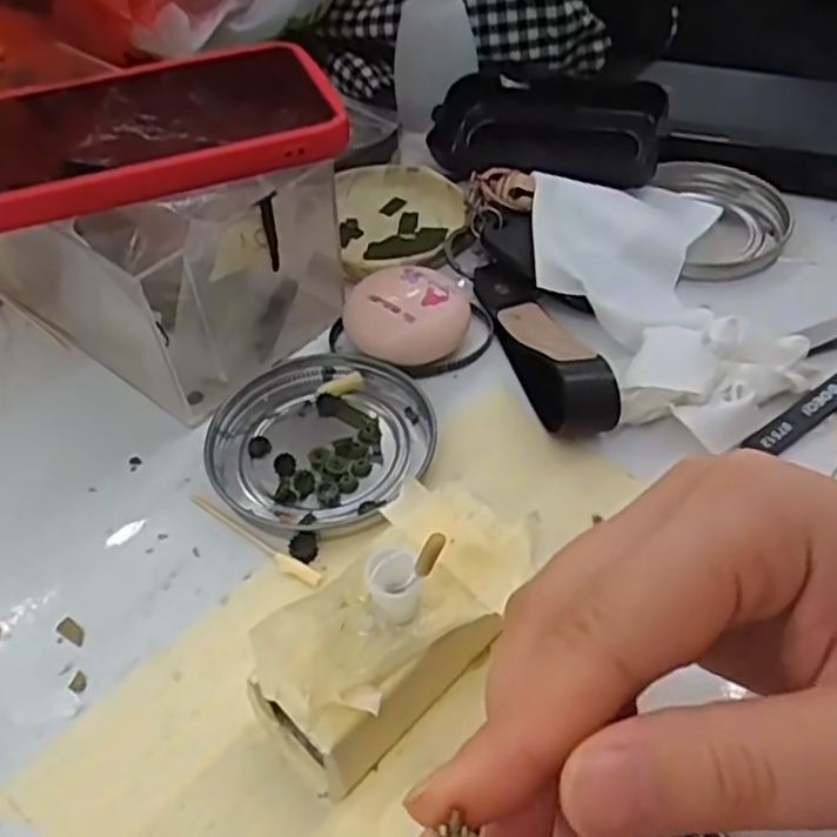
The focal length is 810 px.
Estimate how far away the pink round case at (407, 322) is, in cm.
31.7
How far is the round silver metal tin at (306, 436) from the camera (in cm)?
29.0
